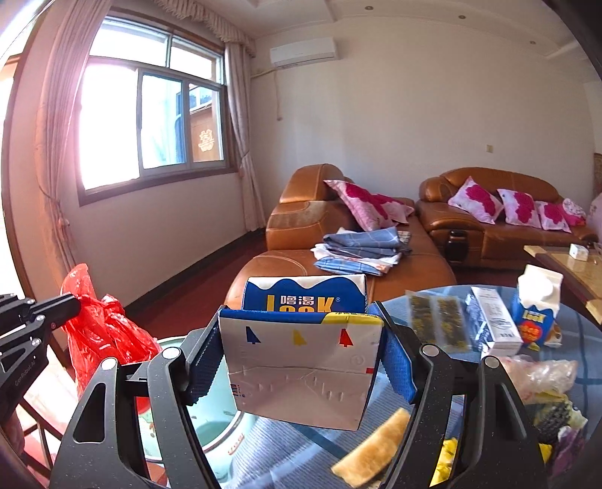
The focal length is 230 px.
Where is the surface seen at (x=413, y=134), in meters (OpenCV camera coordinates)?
(1.270, -1.237, 2.122)

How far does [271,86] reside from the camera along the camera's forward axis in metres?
2.397

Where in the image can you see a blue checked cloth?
(587, 335)

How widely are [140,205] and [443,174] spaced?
2.827 metres

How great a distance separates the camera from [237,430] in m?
0.183

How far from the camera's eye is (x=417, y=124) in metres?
2.065

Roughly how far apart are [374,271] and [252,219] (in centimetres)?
209.7

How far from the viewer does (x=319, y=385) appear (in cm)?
9.3

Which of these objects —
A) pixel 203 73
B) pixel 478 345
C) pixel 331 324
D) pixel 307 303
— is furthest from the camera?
pixel 203 73

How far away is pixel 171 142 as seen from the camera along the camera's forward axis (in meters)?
1.703

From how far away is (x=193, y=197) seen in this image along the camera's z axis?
1.931 metres

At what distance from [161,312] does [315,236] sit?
3.958 feet

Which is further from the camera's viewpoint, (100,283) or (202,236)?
(202,236)

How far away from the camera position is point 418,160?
2201 mm

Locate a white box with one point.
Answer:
(495, 324)

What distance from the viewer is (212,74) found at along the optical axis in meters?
2.106

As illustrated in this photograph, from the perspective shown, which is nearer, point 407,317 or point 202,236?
point 407,317

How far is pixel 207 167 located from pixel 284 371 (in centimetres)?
240.0

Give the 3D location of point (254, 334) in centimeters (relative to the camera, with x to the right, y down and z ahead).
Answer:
(-1.8, 3.8, 9.3)
